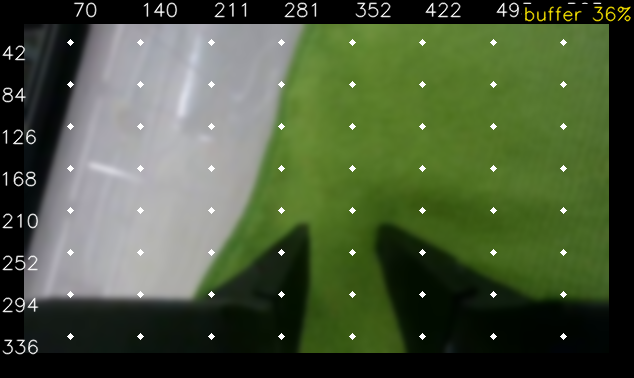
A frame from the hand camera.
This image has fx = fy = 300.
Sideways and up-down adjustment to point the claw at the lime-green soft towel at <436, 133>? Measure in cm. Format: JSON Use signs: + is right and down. {"right_cm": 3.5, "down_cm": -3.8}
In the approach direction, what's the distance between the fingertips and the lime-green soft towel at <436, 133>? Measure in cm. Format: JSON {"value_cm": 1.7}
